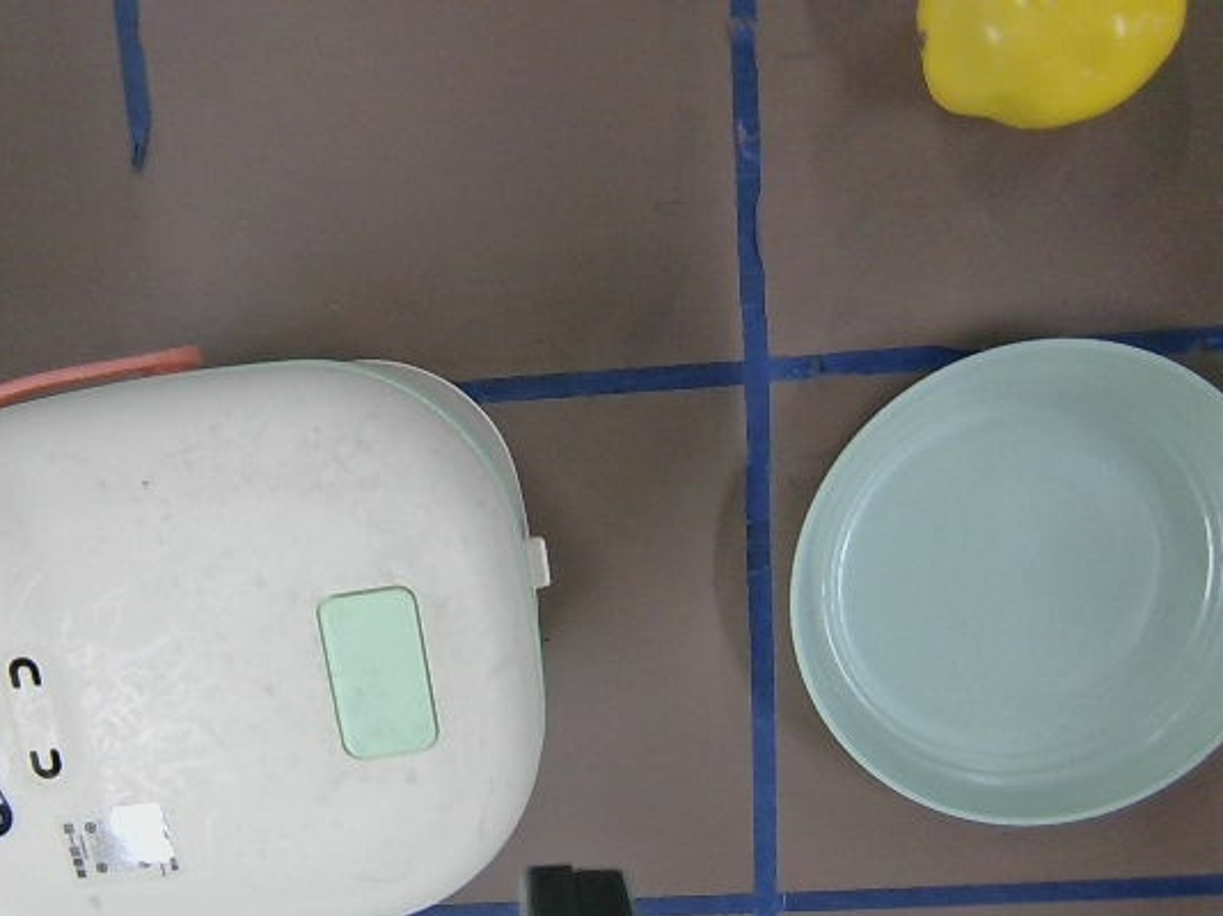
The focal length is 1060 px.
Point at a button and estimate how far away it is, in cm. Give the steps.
Location: (379, 669)
Endpoints: (364, 592), (393, 756)
Size in pixels = sqrt((393 - 364)**2 + (756 - 592)**2) = 167 px
Actual size ~ 4.5 cm
Distance = focal length * actual size / size in pixels = 1060 * 4.5 / 167 = 28.6 cm
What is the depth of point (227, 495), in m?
0.272
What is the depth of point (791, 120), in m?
0.419
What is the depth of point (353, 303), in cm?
44.2
